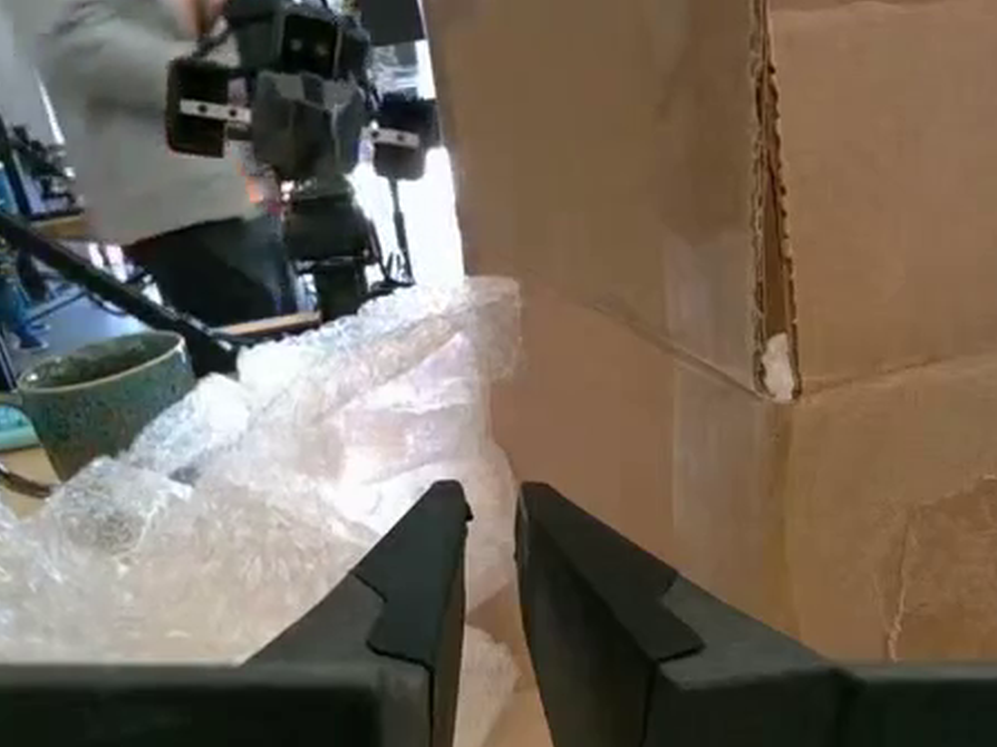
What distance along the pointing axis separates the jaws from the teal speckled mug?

The forward distance from the fingertips along the gripper's axis to the teal speckled mug is 33.4 cm.

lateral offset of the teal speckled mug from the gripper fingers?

The side offset from the fingertips to the teal speckled mug works out to 25.2 cm left.

